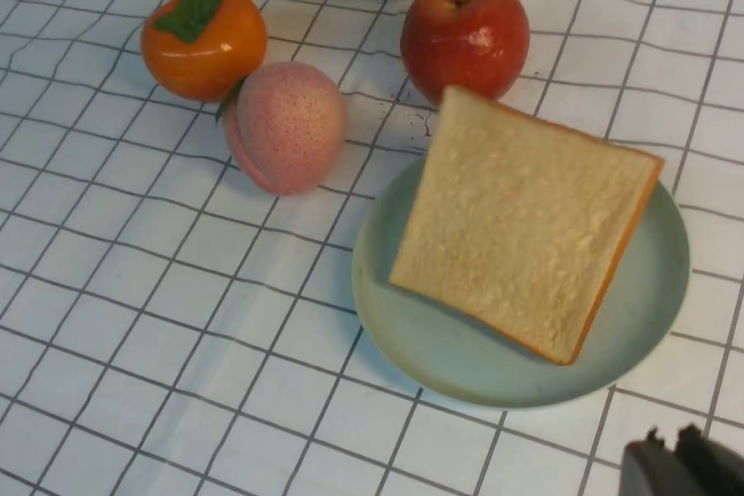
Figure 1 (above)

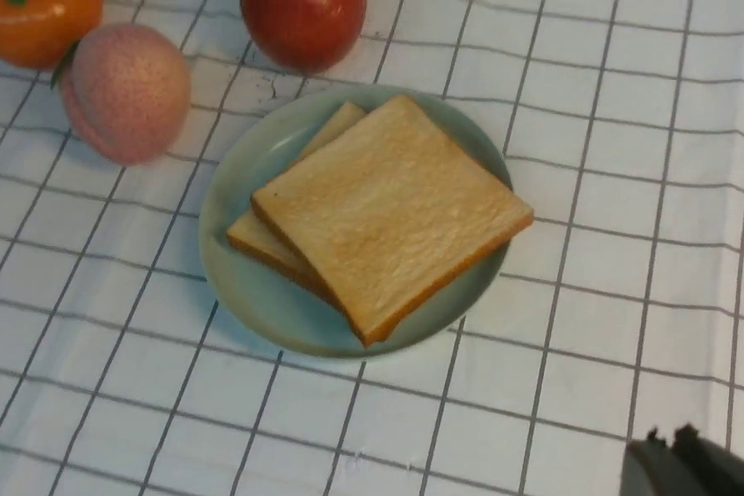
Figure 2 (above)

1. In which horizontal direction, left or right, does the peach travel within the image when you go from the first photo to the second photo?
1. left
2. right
1.
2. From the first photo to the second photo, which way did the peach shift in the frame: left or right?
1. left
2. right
1.
